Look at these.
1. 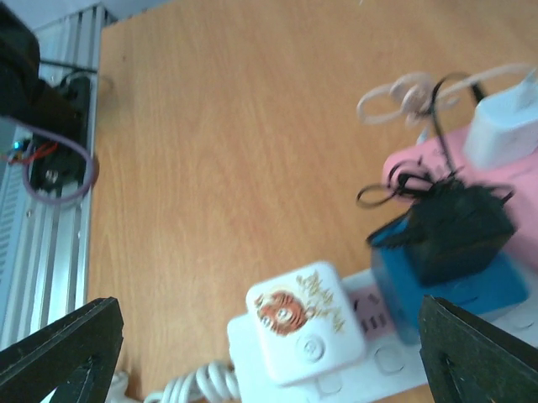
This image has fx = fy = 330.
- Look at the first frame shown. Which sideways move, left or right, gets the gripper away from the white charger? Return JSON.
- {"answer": "left"}
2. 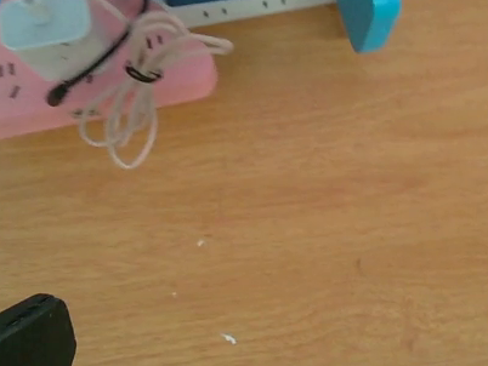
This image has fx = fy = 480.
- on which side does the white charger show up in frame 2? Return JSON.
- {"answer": "left"}
